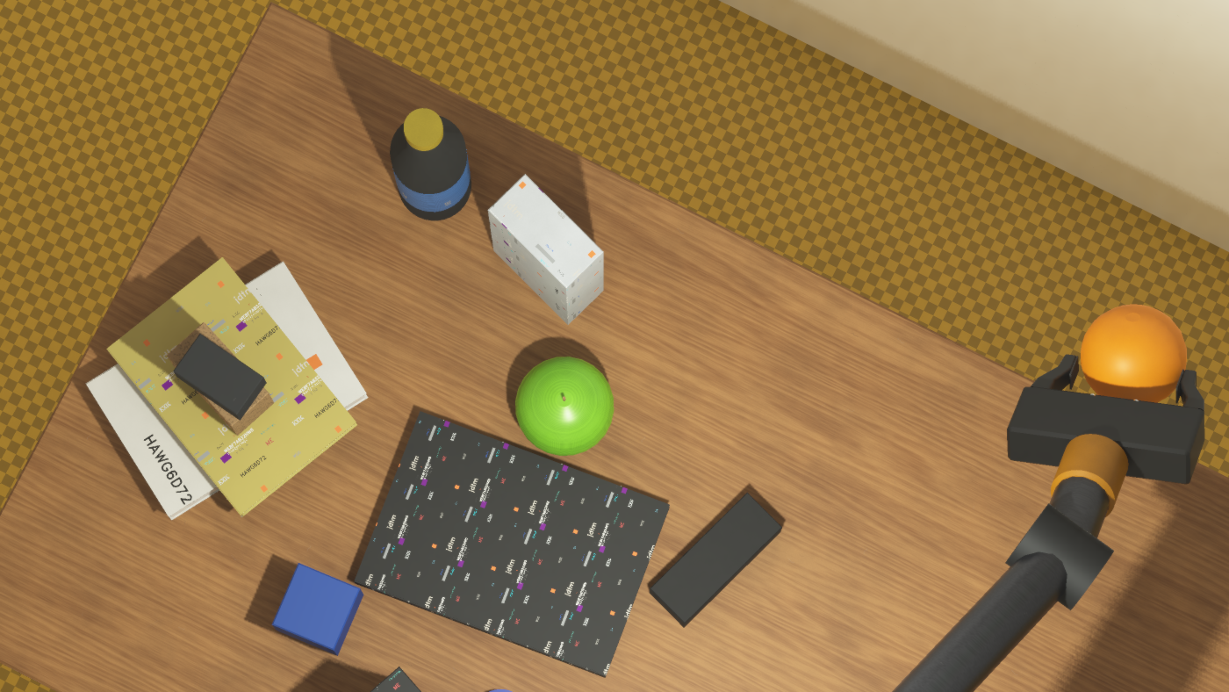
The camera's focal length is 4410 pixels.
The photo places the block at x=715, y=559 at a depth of 11.5 feet.
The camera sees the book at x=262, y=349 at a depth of 11.6 feet.
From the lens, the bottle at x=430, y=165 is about 11.3 feet away.
